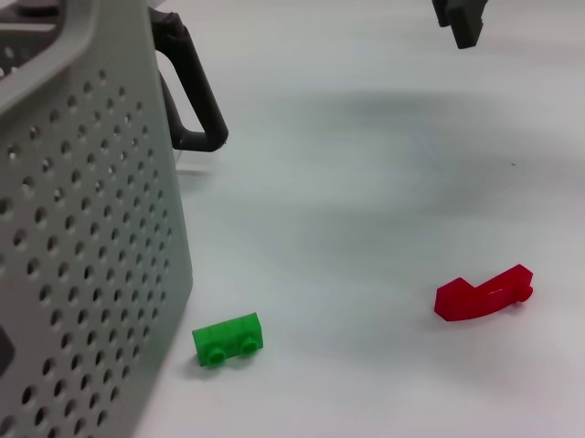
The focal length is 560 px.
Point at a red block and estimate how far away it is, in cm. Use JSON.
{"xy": [460, 301], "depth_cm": 27.0}
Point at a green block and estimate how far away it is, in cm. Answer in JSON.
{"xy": [222, 341], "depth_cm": 25.8}
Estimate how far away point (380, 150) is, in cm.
41.3
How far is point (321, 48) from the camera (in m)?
0.591
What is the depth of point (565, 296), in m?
0.284
